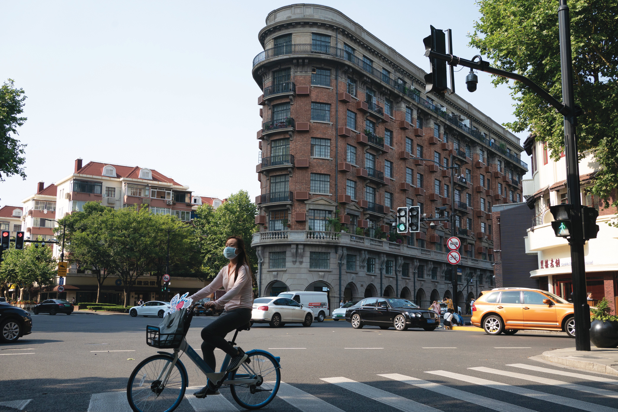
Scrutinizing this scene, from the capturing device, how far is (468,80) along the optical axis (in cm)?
1154

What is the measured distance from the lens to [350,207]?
46.4m

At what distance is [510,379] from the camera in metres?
8.40

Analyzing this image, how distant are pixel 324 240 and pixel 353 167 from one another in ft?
25.1

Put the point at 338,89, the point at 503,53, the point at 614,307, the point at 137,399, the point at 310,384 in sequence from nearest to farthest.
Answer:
the point at 137,399 < the point at 310,384 < the point at 503,53 < the point at 614,307 < the point at 338,89

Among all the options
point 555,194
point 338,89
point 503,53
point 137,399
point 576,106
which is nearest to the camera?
point 137,399

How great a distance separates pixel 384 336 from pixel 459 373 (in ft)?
31.8

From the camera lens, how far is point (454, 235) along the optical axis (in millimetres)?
29376

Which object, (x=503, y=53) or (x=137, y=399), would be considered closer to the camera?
(x=137, y=399)

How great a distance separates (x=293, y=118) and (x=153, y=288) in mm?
37081

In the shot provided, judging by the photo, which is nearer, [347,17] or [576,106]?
[576,106]

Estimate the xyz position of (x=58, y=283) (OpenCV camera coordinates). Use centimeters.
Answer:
(-3245, 1001, 6932)

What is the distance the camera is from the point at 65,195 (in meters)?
74.6

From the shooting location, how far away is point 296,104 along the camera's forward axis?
4551cm

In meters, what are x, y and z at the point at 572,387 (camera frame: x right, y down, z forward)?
(3.84, 2.65, 7.74)

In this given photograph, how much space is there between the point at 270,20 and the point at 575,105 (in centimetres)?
3836

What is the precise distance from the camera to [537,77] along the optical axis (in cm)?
1830

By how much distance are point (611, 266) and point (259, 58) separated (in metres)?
33.2

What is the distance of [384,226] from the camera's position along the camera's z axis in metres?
50.8

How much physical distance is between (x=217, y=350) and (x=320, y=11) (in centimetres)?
3955

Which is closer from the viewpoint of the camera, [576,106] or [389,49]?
[576,106]

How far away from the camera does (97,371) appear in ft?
29.4

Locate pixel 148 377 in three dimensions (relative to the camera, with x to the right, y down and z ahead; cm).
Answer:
(-168, 180, 559)
